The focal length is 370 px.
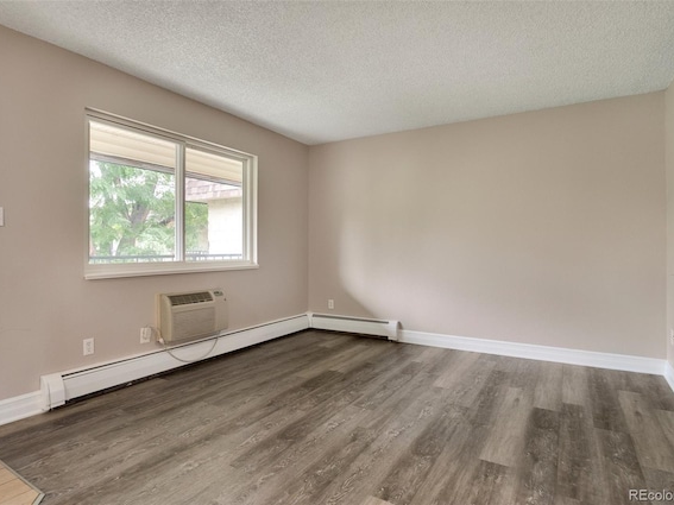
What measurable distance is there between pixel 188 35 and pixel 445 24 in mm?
1645

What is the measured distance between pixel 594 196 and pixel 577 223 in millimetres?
284

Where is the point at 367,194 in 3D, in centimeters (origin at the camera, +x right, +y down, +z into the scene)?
(39, -74, 473)

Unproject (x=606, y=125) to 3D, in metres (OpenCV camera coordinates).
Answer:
(2.47, -1.17, 3.50)

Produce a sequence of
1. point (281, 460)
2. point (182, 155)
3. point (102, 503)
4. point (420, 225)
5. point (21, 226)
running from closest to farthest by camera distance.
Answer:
point (102, 503), point (281, 460), point (21, 226), point (182, 155), point (420, 225)

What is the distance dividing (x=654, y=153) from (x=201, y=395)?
4286 mm

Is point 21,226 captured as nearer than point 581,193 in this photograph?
Yes

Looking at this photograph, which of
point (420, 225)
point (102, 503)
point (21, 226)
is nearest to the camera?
point (102, 503)

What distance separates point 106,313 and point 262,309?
1777 millimetres

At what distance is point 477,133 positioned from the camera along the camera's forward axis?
405 centimetres

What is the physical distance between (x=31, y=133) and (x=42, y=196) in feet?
1.36

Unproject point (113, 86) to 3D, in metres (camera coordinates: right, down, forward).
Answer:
(-1.75, -1.30, 2.86)

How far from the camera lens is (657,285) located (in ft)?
10.9

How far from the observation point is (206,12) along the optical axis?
218cm

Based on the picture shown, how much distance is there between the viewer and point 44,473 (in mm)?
1764

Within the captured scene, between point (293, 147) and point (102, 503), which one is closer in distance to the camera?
point (102, 503)

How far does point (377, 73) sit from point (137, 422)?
3.02 m

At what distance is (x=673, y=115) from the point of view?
3076mm

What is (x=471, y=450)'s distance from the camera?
2.05 meters

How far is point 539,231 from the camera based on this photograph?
3770 mm

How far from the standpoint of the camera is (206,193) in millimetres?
3819

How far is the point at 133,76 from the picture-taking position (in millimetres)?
2990
